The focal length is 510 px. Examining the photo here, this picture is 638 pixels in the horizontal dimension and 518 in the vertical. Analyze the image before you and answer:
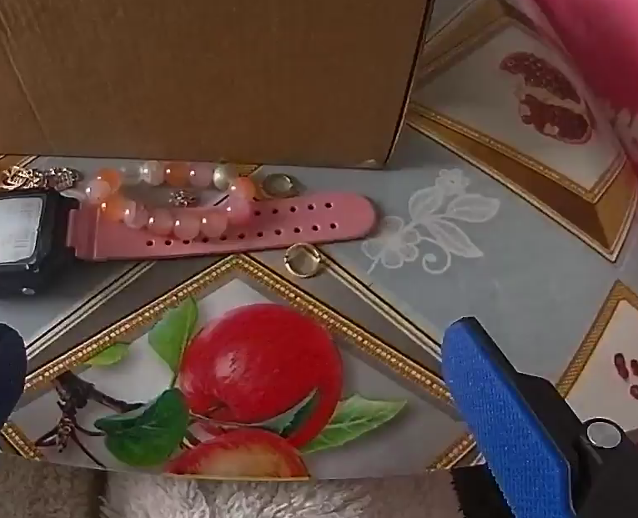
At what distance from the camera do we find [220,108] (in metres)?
0.161

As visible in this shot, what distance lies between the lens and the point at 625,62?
9.61 inches

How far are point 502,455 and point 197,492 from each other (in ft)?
0.289

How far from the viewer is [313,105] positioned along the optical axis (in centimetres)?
16.4

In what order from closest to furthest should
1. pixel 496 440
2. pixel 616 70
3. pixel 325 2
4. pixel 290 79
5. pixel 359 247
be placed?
pixel 496 440, pixel 325 2, pixel 290 79, pixel 359 247, pixel 616 70

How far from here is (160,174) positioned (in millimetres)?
182

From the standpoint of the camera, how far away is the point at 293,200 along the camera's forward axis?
182mm

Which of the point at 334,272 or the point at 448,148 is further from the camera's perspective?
the point at 448,148

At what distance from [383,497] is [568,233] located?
119 millimetres

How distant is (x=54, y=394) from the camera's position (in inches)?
5.61

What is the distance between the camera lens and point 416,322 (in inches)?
6.51

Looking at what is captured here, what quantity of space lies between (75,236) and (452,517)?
15.3 centimetres

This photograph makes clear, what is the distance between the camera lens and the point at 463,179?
194 mm

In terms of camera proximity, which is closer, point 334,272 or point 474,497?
point 474,497

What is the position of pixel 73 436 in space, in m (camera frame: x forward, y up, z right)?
(0.137, -0.057, -0.071)

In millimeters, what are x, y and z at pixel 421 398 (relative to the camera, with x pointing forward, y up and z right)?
(153, -43, 32)

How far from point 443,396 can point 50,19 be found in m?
0.162
